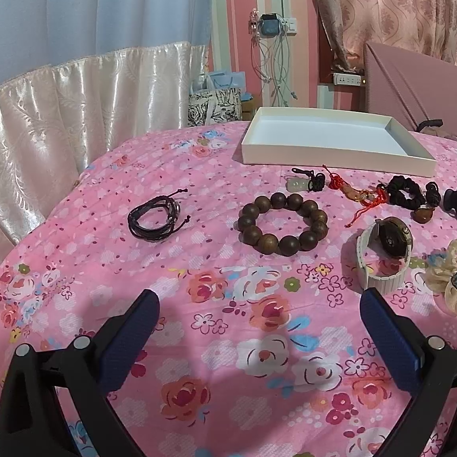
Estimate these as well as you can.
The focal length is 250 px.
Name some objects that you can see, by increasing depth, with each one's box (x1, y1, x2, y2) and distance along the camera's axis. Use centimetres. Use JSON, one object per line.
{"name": "white wristwatch", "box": [356, 217, 413, 294], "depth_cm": 20.2}
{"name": "brown wooden bead bracelet", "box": [237, 192, 328, 256], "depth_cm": 22.8}
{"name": "black cord bracelet", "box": [127, 189, 190, 241], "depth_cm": 27.3}
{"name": "red string bracelet", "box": [323, 165, 388, 228], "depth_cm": 31.9}
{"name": "jade pendant", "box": [286, 177, 310, 193], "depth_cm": 31.9}
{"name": "white rectangular tray", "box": [242, 107, 436, 177], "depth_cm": 46.5}
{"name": "patterned tote bag", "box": [188, 75, 242, 127], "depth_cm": 79.3}
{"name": "white power strip", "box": [333, 73, 365, 86], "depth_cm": 103.0}

